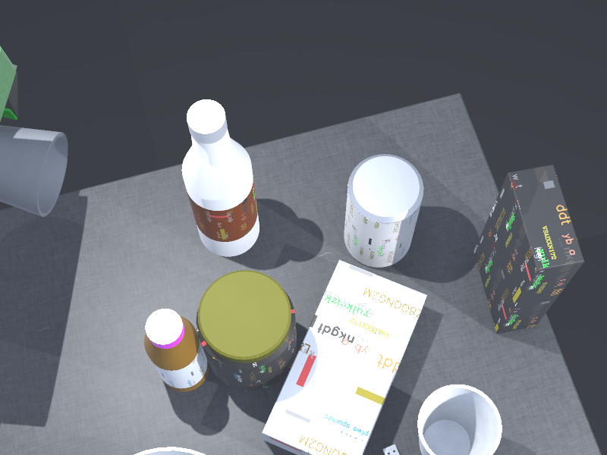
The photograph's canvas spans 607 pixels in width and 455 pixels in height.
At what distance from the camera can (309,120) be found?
1.856 m

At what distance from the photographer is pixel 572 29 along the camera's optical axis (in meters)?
1.927

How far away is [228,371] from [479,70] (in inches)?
47.07

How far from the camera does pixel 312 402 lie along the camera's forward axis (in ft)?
2.857

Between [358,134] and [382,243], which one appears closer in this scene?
[382,243]

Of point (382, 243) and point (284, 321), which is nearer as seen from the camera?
point (284, 321)

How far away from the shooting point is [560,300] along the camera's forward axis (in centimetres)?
172.1

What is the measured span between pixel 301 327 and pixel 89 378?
203 mm

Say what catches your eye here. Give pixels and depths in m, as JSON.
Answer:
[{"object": "jar", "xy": [247, 330], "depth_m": 0.825}, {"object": "bottle", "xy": [219, 183], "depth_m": 0.822}]

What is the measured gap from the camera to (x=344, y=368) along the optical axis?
0.882 metres

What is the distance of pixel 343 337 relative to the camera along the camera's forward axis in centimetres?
89.3

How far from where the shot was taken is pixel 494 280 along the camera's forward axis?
0.905 metres

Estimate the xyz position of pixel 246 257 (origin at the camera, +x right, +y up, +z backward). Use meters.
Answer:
(-0.055, -0.029, -0.964)

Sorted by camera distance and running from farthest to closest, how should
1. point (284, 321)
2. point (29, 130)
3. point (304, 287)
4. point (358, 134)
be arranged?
point (358, 134) > point (304, 287) > point (29, 130) > point (284, 321)

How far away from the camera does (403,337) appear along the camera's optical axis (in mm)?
892

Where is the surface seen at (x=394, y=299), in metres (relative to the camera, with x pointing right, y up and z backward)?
(0.084, -0.066, -0.906)

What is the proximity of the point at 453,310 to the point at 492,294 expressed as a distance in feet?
0.143

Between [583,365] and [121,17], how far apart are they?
1.089m
